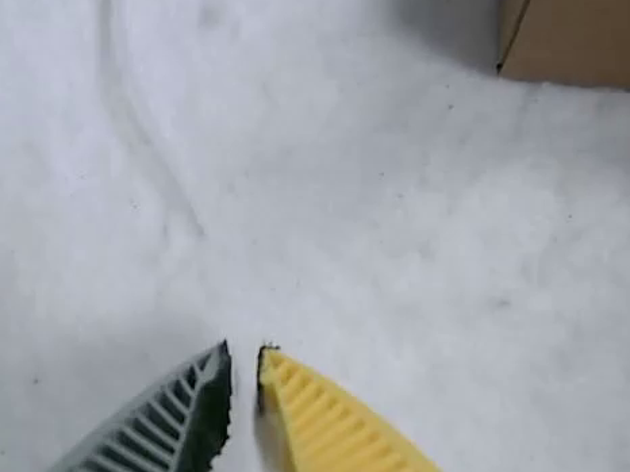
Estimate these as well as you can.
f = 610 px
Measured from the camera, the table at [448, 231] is 201 millimeters away.
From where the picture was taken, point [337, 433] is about 105 millimeters away.
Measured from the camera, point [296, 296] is 194 millimeters away.
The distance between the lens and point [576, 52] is 195 millimeters.
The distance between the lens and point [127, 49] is 220 millimeters.
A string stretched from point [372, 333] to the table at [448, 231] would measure 42 millimeters.
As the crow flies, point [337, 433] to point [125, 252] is 119 millimeters.
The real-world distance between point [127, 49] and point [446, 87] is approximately 115 millimeters.
